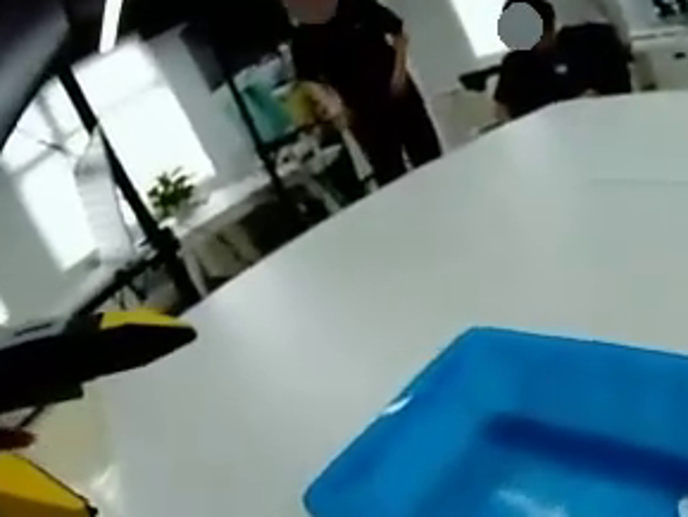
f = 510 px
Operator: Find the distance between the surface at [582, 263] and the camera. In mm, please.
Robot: 370 mm
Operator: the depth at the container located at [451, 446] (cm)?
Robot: 22.3 cm
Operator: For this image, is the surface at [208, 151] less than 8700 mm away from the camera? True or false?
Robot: True
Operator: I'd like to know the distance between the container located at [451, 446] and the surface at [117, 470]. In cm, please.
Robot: 34.1 cm
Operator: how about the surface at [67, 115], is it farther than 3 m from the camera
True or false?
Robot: True
